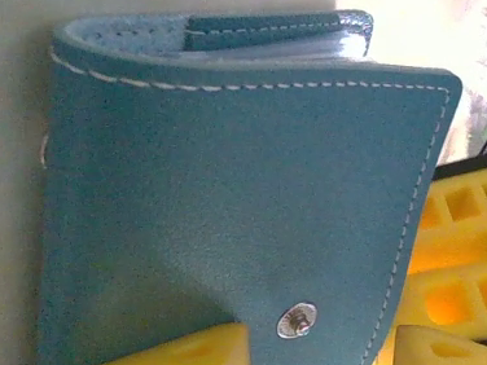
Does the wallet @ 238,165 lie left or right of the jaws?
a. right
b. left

b

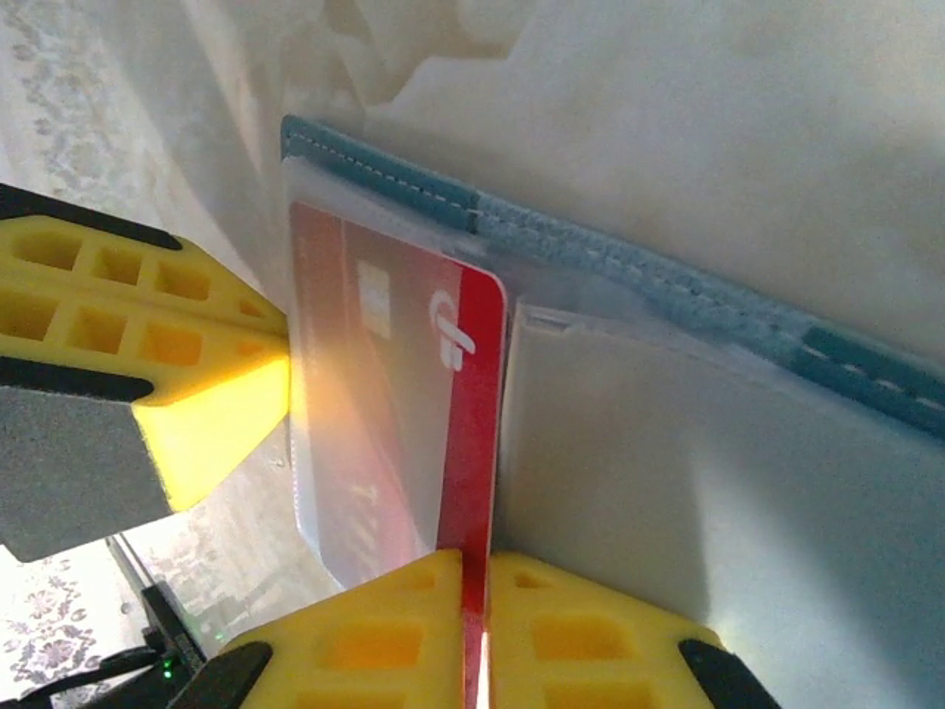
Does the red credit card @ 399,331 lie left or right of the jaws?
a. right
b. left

b

